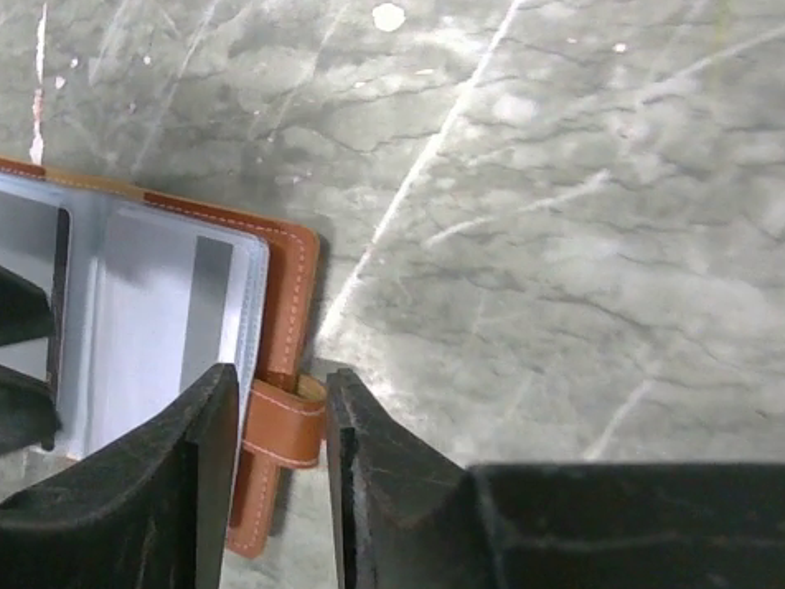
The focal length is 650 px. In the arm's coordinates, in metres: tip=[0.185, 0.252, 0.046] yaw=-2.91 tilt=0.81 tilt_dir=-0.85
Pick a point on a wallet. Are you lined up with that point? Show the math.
Wallet: at (131, 324)
Going straight down, the gripper lands at: (354, 340)
Error right in the picture ~ -0.068 m
Error up in the picture ~ 0.000 m
Picture right, in the arm's axes = (cos(yaw), sin(yaw)) = (cos(-2.91), sin(-2.91)) = (-0.973, -0.230)
Picture up, in the arm's axes = (-sin(yaw), cos(yaw)) = (0.230, -0.973)
Move = error right * picture right + error up * picture up = -0.068 * (-0.973, -0.230) + 0.000 * (0.230, -0.973) = (0.066, 0.016) m
Goal = tip + move = (0.185, 0.252) + (0.066, 0.016) = (0.251, 0.268) m
Distance to move = sqrt(0.066**2 + 0.016**2) = 0.068 m
Lined up (within 0.02 m)? 0.068 >= 0.02, so no
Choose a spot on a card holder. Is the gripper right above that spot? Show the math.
Card holder: at (284, 405)
Going straight down, the gripper lands at: (354, 340)
Error right in the picture ~ -0.015 m
Error up in the picture ~ -0.017 m
Picture right, in the arm's axes = (cos(yaw), sin(yaw)) = (cos(-2.91), sin(-2.91)) = (-0.973, -0.230)
Picture up, in the arm's axes = (-sin(yaw), cos(yaw)) = (0.230, -0.973)
Move = error right * picture right + error up * picture up = -0.015 * (-0.973, -0.230) + (-0.017) * (0.230, -0.973) = (0.011, 0.020) m
Goal = tip + move = (0.185, 0.252) + (0.011, 0.020) = (0.196, 0.272) m
Distance to move = sqrt(0.011**2 + 0.020**2) = 0.023 m
Lined up (within 0.02 m)? 0.023 >= 0.02, so no
